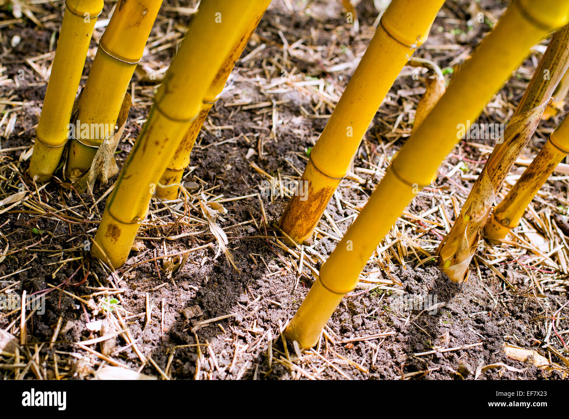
### What's your best estimate of how long the bamboo node at [117, 55] is?
Roughly 40 mm

### In this picture, how far from the camera is the bamboo node at [117, 55]?
Roughly 623 mm

### i need the depth for the dried leaf sheath at [485, 197]
Roughly 679 mm

